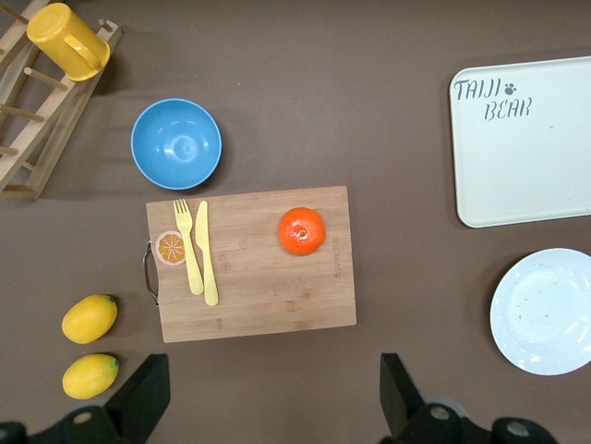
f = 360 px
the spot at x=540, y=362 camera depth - 62.9 cm
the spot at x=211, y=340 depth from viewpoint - 61.7 cm
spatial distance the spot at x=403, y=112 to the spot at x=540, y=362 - 50.2 cm
